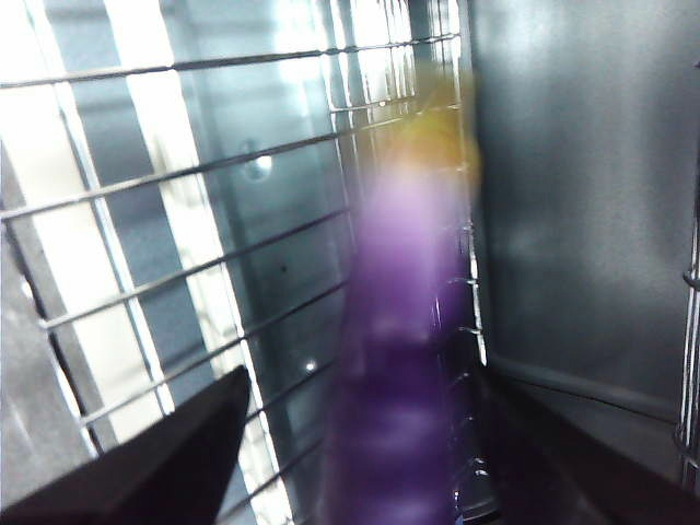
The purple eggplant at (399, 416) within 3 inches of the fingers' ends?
Yes.

